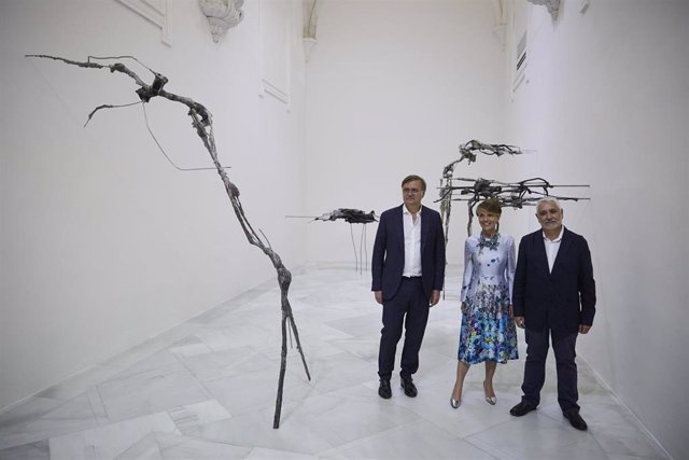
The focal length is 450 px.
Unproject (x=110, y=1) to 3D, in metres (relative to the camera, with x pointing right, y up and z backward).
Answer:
(-2.18, 2.13, -4.17)

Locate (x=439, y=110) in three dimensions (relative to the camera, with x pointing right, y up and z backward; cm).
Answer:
(240, 301, -1124)

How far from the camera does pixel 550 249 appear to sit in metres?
2.85

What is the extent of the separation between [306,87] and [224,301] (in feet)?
22.2

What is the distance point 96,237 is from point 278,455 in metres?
2.64

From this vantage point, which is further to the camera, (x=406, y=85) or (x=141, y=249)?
(x=406, y=85)

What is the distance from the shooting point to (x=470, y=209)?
6.23 meters

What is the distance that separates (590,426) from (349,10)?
1103 cm

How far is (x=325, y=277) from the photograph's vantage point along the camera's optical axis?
9227 millimetres

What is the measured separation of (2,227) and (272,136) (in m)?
6.23

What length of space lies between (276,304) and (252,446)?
13.1 ft

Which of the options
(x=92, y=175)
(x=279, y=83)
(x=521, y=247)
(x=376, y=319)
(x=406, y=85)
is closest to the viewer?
(x=521, y=247)

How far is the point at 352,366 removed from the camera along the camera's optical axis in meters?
3.95

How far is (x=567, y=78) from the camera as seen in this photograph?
4.95 metres

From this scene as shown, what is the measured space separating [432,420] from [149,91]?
283 cm

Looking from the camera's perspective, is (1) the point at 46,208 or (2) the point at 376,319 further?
(2) the point at 376,319

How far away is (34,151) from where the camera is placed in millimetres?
3314

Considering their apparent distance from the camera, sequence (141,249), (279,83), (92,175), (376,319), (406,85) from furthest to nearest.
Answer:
(406,85)
(279,83)
(376,319)
(141,249)
(92,175)

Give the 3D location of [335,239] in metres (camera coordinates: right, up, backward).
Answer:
(-0.24, -0.25, -11.52)

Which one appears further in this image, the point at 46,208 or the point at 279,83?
the point at 279,83

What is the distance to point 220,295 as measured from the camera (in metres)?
6.54

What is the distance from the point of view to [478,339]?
3.07 meters

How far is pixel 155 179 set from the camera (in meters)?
4.91
